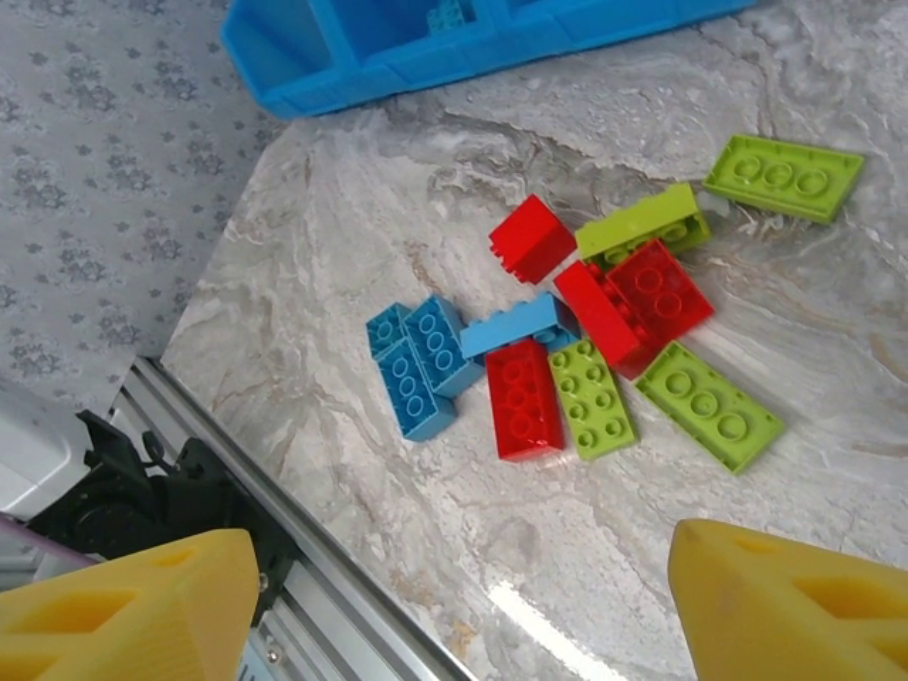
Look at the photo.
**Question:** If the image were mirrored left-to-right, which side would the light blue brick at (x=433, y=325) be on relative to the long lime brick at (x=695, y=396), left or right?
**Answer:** right

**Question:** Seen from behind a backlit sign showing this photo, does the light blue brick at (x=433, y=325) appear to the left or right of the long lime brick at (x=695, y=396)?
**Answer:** right

